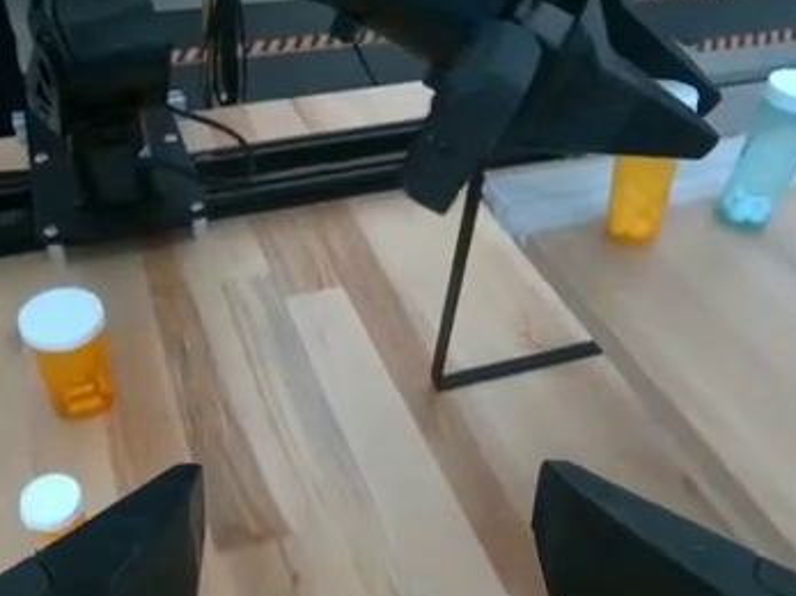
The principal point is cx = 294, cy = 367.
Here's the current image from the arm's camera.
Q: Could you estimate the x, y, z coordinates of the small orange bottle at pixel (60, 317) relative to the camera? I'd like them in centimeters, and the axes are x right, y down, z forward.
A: (-13.4, -2.9, 40.6)
